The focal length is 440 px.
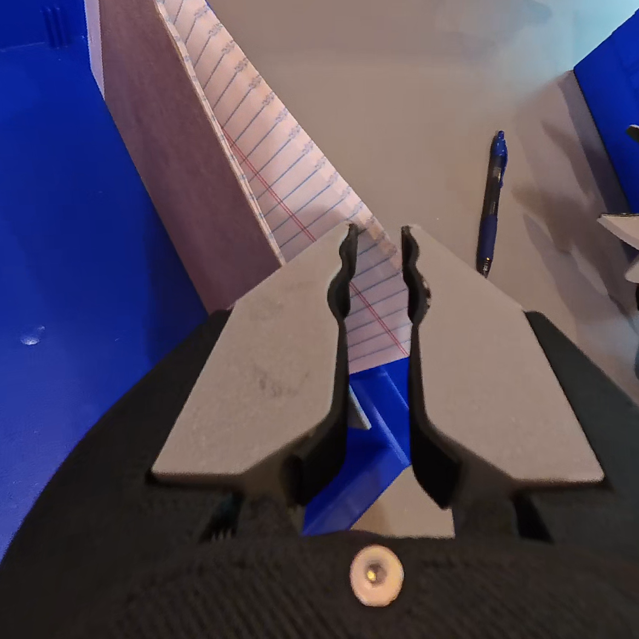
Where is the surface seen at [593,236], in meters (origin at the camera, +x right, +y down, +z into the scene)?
(0.271, -0.083, 0.391)

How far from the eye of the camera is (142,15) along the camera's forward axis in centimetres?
14.8

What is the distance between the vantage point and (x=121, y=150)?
0.242 metres

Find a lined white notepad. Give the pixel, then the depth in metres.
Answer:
(253, 140), 0.160 metres

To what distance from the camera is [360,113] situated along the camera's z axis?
1.005 feet

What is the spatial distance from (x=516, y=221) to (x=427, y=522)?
0.243 metres

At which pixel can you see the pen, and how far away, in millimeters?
[491, 203], 333 millimeters

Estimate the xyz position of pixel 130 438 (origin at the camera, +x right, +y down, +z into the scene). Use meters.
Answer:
(-0.028, 0.017, 0.077)

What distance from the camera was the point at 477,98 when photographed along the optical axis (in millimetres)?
356

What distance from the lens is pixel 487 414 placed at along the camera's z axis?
0.236 ft

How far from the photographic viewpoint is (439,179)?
0.327m

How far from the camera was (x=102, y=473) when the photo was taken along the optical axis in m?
0.072

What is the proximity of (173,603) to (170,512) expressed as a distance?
0.014m

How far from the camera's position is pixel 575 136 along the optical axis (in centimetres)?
40.4
